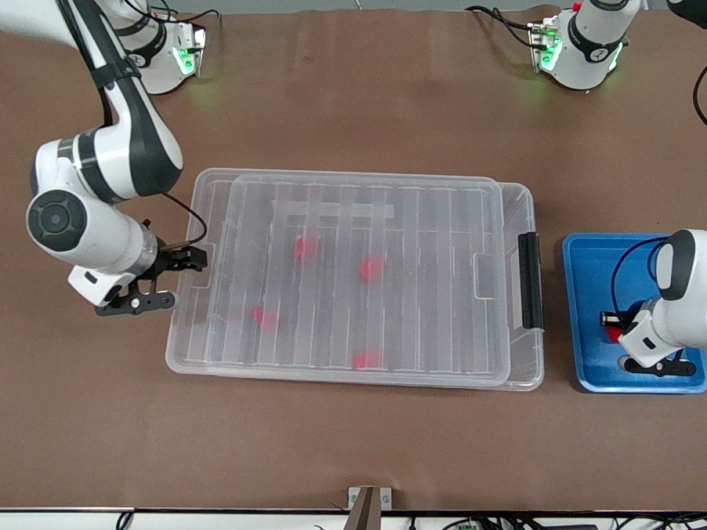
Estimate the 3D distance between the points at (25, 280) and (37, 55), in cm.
62.7
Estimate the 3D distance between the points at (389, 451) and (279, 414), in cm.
22.7
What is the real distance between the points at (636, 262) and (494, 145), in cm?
40.9
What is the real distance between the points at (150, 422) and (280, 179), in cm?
54.5
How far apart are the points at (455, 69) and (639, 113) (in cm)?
46.2
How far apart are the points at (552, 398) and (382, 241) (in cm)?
46.7
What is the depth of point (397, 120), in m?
1.25
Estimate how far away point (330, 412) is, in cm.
102.5
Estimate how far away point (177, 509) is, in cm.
97.4
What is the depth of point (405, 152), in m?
1.24
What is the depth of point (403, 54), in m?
1.33
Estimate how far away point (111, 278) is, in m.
0.72
